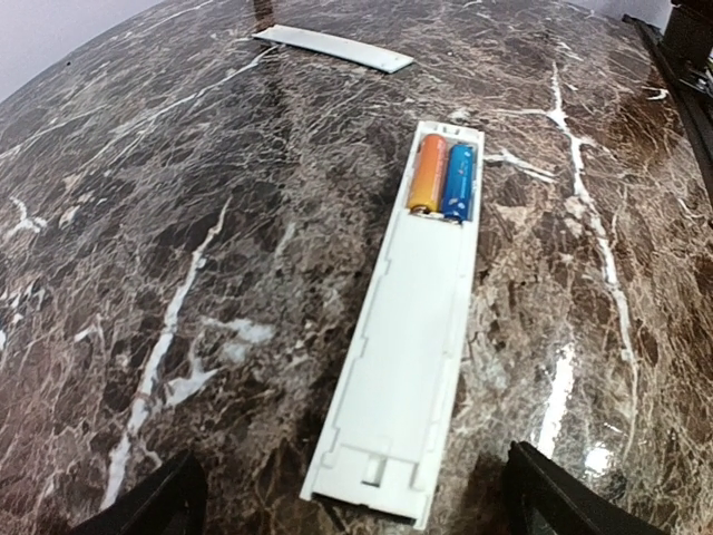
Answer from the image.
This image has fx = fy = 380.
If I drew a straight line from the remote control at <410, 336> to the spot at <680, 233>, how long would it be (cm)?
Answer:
16.3 cm
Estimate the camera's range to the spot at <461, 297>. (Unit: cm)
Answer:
10.5 cm
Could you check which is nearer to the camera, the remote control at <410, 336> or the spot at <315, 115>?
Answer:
The remote control at <410, 336>
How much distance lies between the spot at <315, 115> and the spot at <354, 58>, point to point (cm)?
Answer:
7.8 cm
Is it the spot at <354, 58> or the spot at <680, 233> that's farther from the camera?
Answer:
The spot at <354, 58>
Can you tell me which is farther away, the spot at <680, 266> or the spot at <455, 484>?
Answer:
The spot at <680, 266>
